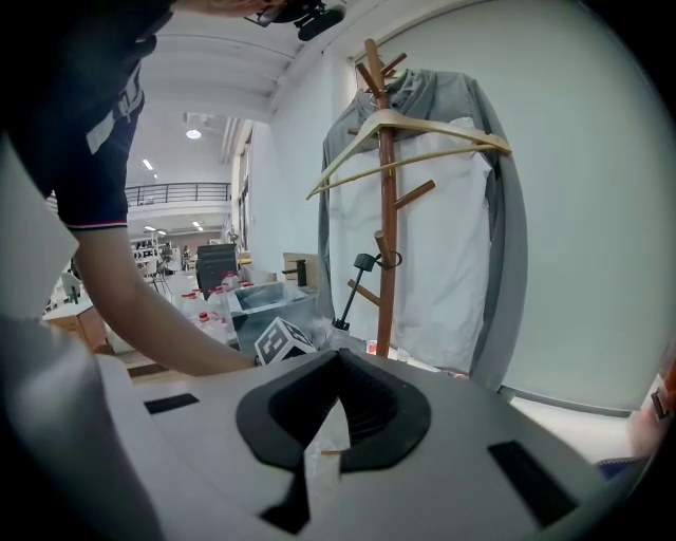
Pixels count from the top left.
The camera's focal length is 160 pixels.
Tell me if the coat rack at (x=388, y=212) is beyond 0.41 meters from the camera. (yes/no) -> No.
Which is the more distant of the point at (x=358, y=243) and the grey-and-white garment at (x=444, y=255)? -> The point at (x=358, y=243).
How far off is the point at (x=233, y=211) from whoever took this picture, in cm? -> Approximately 428.6 centimeters.
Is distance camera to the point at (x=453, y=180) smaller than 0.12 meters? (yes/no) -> No.
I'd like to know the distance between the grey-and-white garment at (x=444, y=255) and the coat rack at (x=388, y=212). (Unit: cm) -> Approximately 13.9 centimeters.
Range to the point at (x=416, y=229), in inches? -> Approximately 11.9 inches.
